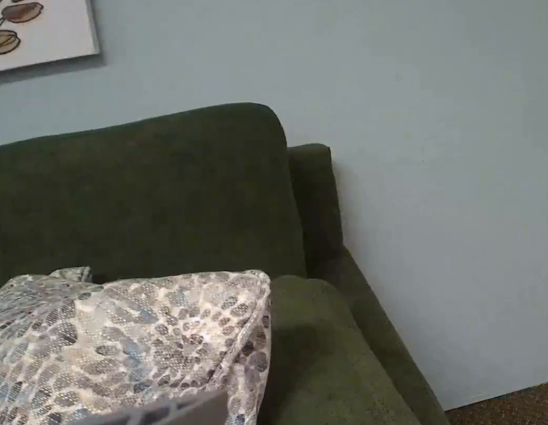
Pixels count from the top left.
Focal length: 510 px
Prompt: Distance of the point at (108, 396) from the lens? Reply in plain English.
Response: Maybe 12.3 inches.

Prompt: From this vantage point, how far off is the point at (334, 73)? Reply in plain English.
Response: About 40.9 inches from the camera.

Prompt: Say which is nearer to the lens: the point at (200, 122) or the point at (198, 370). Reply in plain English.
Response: The closer one is the point at (198, 370).

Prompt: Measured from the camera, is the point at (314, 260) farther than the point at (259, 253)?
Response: Yes.

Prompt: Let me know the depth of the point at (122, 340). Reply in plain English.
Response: I'd say 12.9 inches.

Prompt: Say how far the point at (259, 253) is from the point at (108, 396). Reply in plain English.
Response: About 15.8 inches, straight-line.

